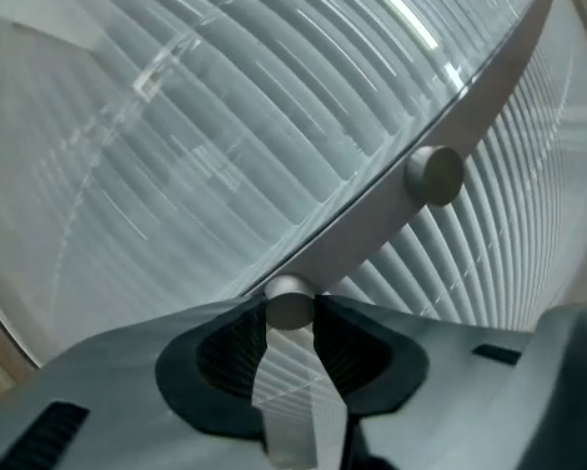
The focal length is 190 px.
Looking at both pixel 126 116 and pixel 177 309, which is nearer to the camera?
pixel 126 116

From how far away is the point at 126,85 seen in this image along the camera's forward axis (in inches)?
3.05

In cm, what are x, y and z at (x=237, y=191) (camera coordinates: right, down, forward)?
(-3.6, -2.8, 11.7)

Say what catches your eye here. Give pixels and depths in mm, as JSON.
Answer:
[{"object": "small round knob", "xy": [287, 299], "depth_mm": 105}]

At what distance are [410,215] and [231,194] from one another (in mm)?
109

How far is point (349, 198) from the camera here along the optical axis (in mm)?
101

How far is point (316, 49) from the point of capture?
0.085 m

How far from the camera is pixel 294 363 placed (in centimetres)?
19.8

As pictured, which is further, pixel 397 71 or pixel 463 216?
pixel 463 216

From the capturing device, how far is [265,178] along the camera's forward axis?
0.116 m

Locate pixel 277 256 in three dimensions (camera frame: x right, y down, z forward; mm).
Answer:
(-10, 14, 121)

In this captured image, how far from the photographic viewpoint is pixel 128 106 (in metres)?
0.084

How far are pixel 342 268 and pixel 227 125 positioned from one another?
0.361ft

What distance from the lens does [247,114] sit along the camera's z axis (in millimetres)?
99

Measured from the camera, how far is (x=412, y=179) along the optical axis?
82mm

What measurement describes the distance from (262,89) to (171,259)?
13.7cm

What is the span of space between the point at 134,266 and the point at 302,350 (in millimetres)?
180
